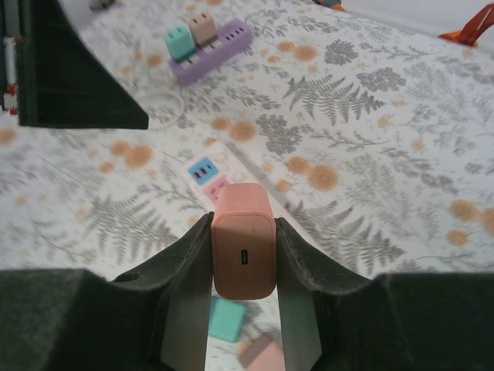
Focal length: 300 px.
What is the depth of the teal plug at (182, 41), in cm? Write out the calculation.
Actual size ≈ 4.4 cm
Opposite edges: (168, 49), (192, 37)
Size in the image = √((192 − 168)² + (49 − 37)²) = 27 px
Depth = focal length × actual size ÷ size in the image = 300 × 4.4 ÷ 27 = 48.9 cm
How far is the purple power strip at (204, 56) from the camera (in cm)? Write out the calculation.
Actual size ≈ 16.0 cm
Opposite edges: (177, 75), (248, 27)
Size in the image = √((248 − 177)² + (75 − 27)²) = 86 px
Depth = focal length × actual size ÷ size in the image = 300 × 16.0 ÷ 86 = 55.8 cm
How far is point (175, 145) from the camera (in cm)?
49.0
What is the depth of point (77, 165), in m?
0.502
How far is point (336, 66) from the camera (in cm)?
51.6
